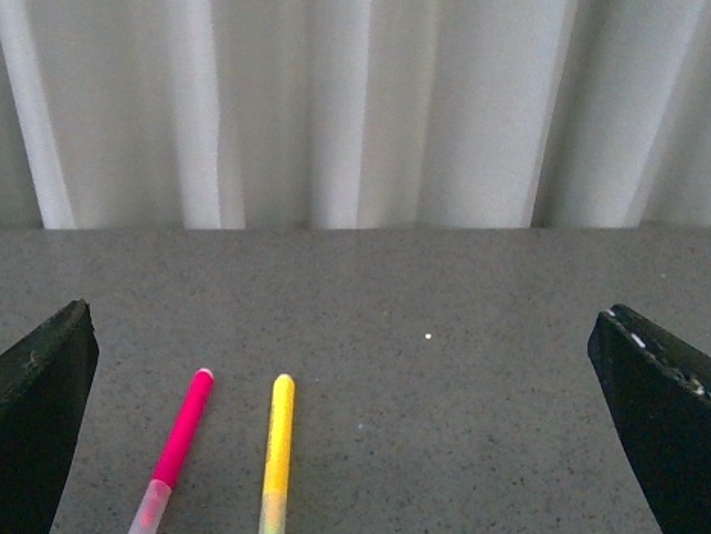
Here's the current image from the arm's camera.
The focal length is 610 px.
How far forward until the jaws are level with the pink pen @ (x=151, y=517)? 135 mm.
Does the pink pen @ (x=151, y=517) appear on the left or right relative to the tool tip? Left.
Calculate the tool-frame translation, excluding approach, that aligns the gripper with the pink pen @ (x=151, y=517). 86 mm to the left, 281 mm down.
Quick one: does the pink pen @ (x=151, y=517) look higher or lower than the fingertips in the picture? Lower.
